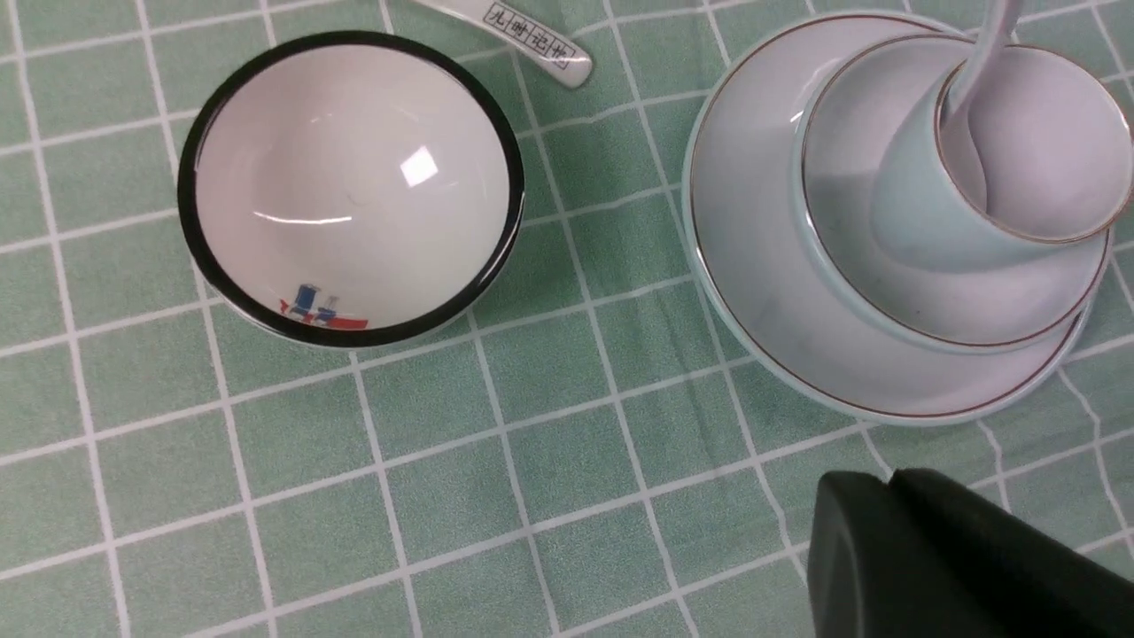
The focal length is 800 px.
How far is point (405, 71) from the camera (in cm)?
28.7
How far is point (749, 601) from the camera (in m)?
0.309
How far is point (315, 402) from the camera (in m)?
0.304
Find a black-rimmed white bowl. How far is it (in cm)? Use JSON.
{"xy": [350, 176], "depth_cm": 29.9}
